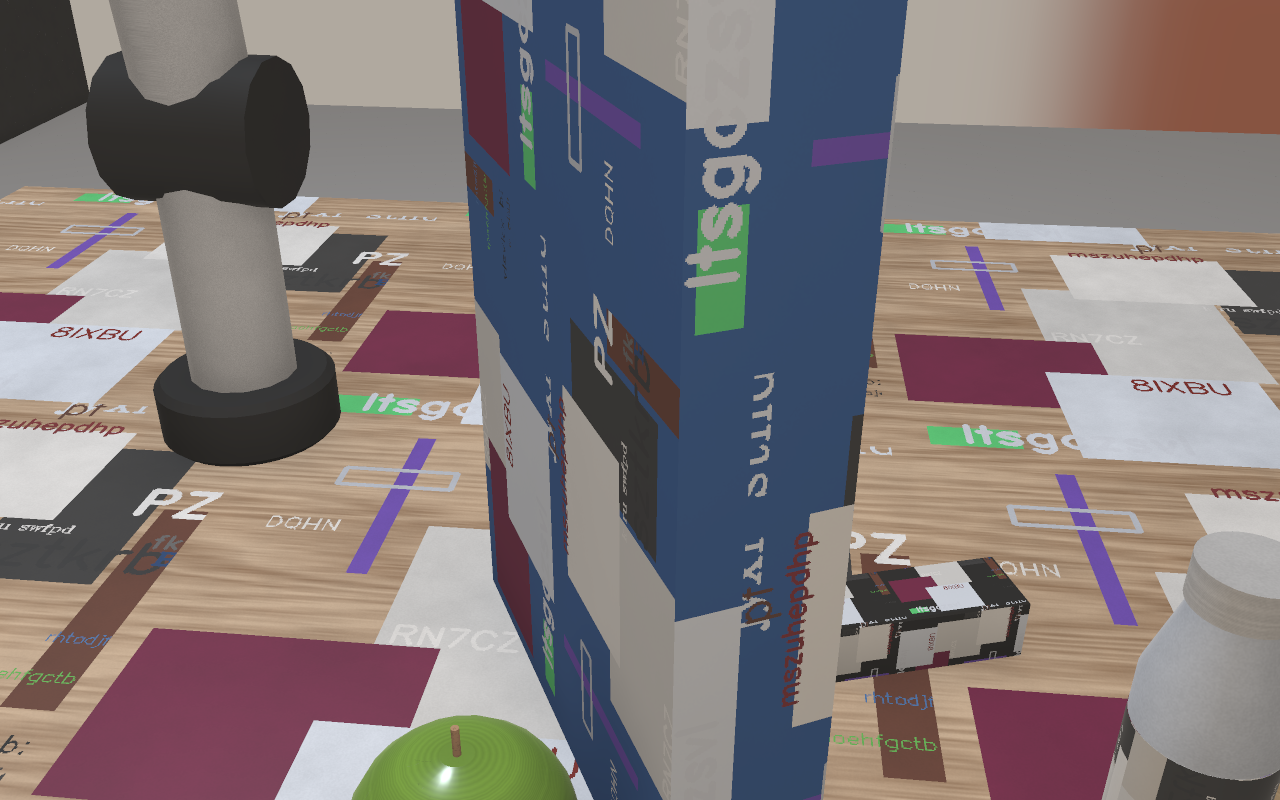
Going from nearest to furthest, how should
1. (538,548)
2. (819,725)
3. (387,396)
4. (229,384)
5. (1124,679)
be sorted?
(819,725), (538,548), (1124,679), (229,384), (387,396)

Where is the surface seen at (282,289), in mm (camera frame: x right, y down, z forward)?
(-185, -57, 610)

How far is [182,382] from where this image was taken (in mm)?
620

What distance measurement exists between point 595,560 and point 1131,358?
0.496m

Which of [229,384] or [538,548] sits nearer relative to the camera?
[538,548]

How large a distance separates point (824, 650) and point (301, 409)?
37.3 centimetres

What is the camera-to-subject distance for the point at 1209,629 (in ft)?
1.014

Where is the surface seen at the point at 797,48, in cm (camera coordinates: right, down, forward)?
(3.2, -7.1, 23.9)

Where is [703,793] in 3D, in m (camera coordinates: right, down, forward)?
(0.018, 0.110, 0.329)

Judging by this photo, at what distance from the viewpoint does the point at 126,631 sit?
0.494m

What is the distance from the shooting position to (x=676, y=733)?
1.032 ft

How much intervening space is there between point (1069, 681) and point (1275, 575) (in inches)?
7.04

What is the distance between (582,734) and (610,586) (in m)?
0.091

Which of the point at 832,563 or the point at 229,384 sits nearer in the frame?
the point at 832,563

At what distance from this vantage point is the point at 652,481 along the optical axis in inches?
11.60

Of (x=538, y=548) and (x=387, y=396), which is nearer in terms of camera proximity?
(x=538, y=548)

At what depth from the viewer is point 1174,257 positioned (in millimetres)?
885

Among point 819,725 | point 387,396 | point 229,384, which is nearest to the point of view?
point 819,725

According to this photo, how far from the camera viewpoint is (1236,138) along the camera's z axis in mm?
4444

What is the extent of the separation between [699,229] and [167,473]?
44.5 cm

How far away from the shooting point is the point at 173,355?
72.8 centimetres

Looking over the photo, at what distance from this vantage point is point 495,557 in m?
0.511

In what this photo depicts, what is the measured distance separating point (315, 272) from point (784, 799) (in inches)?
24.19
